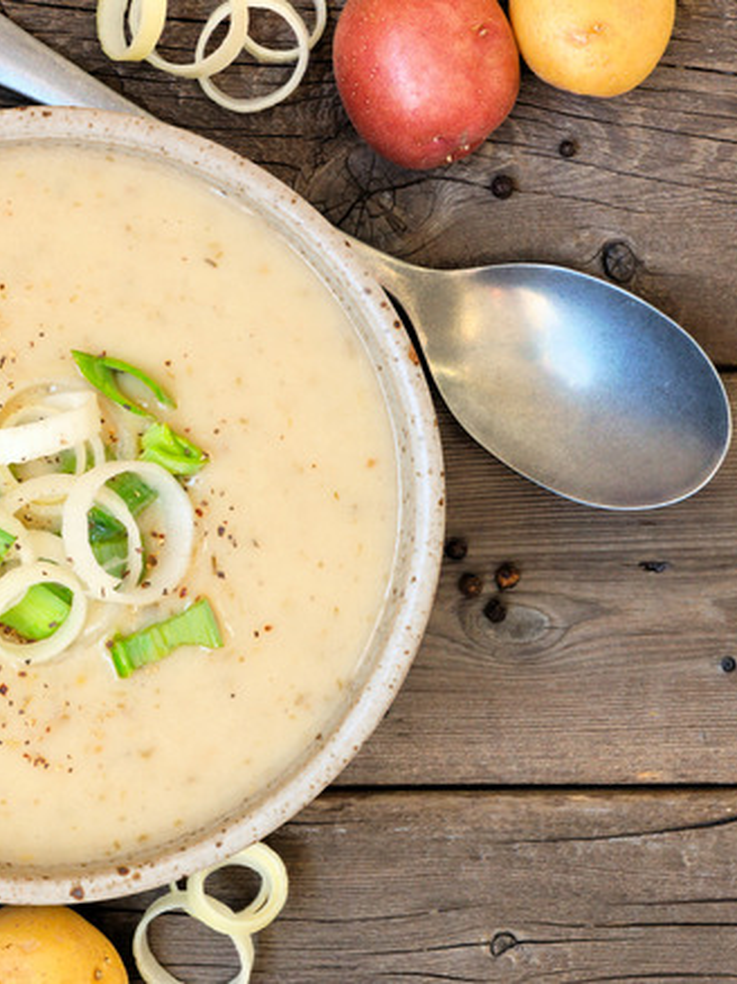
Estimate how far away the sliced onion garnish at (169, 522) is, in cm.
89.7
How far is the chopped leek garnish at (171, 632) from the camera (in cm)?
90.0
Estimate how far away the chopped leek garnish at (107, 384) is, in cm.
89.3
